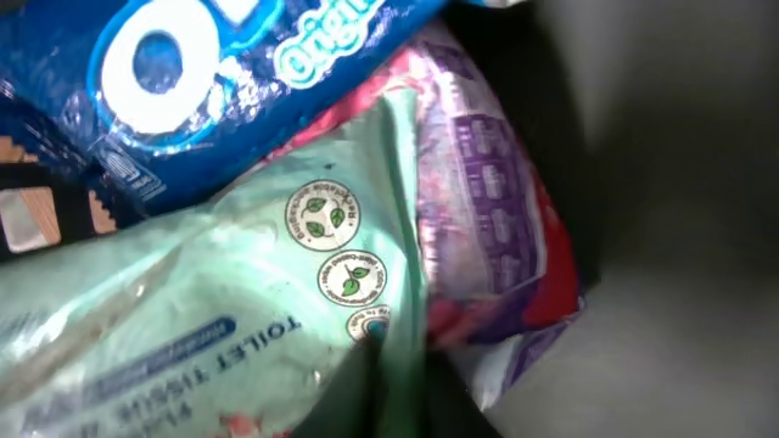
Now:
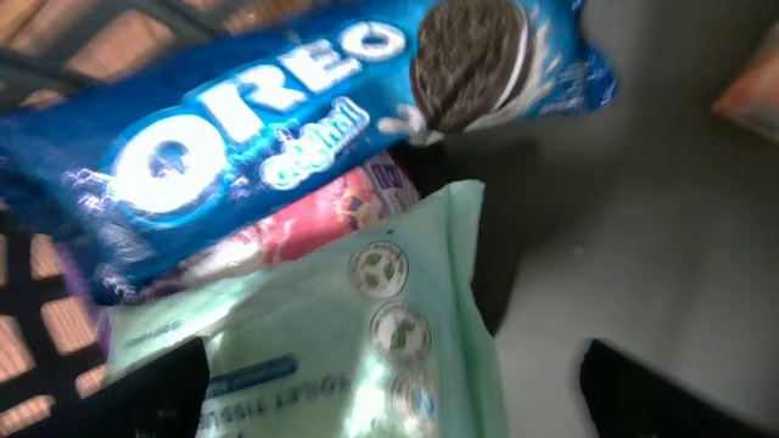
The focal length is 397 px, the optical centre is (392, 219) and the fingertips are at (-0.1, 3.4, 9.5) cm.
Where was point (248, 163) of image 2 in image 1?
[254, 54]
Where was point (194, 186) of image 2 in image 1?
[191, 95]
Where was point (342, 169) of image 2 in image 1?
[383, 48]
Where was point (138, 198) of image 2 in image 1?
[132, 117]
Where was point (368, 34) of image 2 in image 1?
out of view
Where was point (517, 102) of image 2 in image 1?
out of view
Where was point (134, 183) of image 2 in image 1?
[123, 96]
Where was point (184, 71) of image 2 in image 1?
out of view
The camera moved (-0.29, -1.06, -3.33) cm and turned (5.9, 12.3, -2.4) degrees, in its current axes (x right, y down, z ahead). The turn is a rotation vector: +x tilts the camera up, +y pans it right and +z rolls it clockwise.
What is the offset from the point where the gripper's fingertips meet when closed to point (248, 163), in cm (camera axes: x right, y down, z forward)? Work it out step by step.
In image 1: (254, 54)
Lens distortion: small
Without the rotation = (254, 54) rotated by (-5.9, -12.3, 2.4) degrees = (164, 78)
Parallax in y = 78 - 163 = -85 px
Pixels from centre = 78 - 219 = -141 px
Depth = (focal length * move down - pixels from centre * move ahead) / parallax = (397 * (-1.06) - (-141) * (-3.33)) / (-85) = (-420.82 - 469.53) / (-85) = -890.35 / (-85) = 10.5 cm
Right of the camera = (x - centre x) * depth / focal length = (248 - 392) * 10.5 / 397 = -3.8 cm
Down from the camera = (y - centre y) * depth / focal length = (163 - 219) * 10.5 / 397 = -1.5 cm
From the fingertips = (right, down, depth) - fingertips = (-3.8, -1.5, 10.5) - (-0.1, 3.4, 9.5) = (-3.7, -4.9, 1.0) cm
Would closing now pinch that exact spot? no
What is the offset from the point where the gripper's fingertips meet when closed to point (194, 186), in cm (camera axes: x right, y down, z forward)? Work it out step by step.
In image 1: (191, 95)
Lens distortion: small
Without the rotation = (191, 95) rotated by (-5.9, -12.3, 2.4) degrees = (83, 113)
Parallax in x = 83 - 194 = -111 px
Pixels from centre = 83 - 392 = -309 px
Depth = (focal length * move right - pixels from centre * move ahead) / parallax = (397 * (-0.29) - (-309) * (-3.33)) / (-111) = (-115.13 - 1028.97) / (-111) = -1144.1 / (-111) = 10.3 cm
Right of the camera = (x - centre x) * depth / focal length = (194 - 392) * 10.3 / 397 = -5.1 cm
Down from the camera = (y - centre y) * depth / focal length = (186 - 219) * 10.3 / 397 = -0.9 cm
From the fingertips = (right, down, depth) - fingertips = (-5.1, -0.9, 10.3) - (-0.1, 3.4, 9.5) = (-5.0, -4.3, 0.8) cm
Would closing now pinch that exact spot? no
